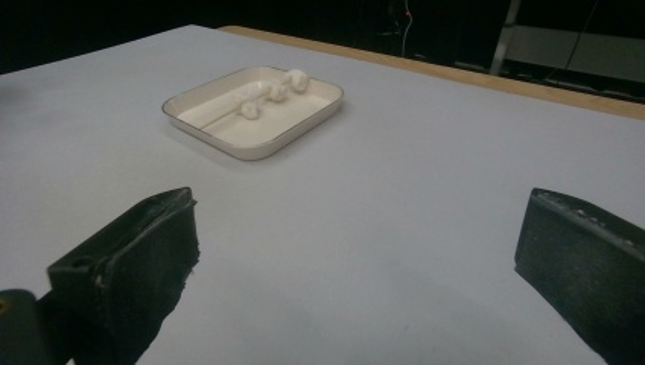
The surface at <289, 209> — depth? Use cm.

24.1 cm from the camera.

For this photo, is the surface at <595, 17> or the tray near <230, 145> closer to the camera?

The tray near <230, 145> is closest.

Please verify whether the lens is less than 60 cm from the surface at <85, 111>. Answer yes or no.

yes

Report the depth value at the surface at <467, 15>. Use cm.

The camera is 155.1 cm from the surface at <467, 15>.

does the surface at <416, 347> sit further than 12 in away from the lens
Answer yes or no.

no

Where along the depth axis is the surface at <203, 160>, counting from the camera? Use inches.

The surface at <203, 160> sits about 11.5 in away.

